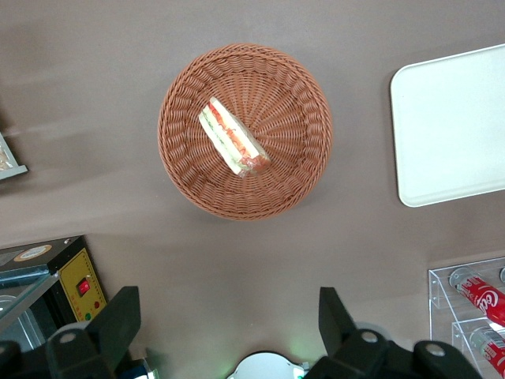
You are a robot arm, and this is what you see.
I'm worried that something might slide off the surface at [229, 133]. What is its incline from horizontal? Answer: 42°
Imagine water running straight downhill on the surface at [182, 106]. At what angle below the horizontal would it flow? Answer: 60°
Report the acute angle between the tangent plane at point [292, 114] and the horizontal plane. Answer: 4°
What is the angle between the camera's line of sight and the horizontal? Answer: 74°
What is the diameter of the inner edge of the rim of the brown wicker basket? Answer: 27.3 centimeters
